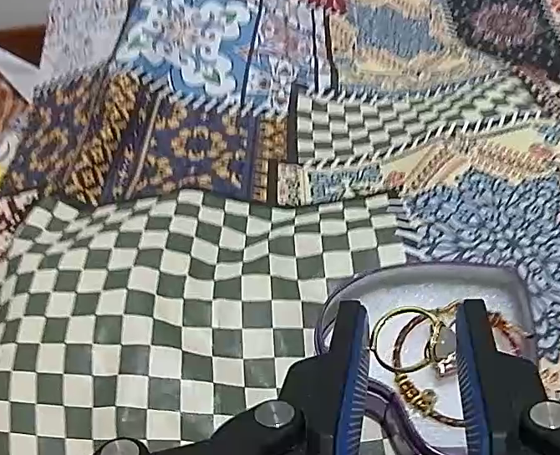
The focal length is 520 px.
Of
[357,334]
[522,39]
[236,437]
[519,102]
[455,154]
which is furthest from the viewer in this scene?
[522,39]

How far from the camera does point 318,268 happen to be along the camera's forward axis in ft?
0.889

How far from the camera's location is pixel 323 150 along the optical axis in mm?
394

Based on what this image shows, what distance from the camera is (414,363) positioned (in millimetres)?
213

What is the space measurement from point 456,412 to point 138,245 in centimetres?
18.0

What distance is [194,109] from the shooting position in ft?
1.340

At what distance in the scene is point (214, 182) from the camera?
13.11 inches

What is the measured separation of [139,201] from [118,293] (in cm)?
8.5

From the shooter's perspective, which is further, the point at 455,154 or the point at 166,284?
the point at 455,154

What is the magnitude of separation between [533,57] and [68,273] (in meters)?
0.565

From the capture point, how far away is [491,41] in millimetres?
583

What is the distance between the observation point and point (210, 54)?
1.441 ft

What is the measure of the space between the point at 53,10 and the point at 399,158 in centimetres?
38.1

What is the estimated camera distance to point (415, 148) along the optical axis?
35.4 cm

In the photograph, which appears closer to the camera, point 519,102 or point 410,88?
point 519,102

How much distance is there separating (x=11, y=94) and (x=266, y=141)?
0.571 metres

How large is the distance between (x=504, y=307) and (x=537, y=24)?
0.527 m

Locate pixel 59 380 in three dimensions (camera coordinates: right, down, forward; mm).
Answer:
(-107, 71, 220)

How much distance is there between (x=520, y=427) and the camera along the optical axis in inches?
2.91

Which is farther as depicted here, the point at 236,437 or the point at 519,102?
the point at 519,102

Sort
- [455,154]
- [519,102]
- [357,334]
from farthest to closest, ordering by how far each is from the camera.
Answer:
[519,102]
[455,154]
[357,334]

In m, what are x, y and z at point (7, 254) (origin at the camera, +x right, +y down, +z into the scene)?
(-0.166, 0.019, 0.279)

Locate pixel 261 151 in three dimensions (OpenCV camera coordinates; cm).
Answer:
(-1.5, -5.6, 38.1)
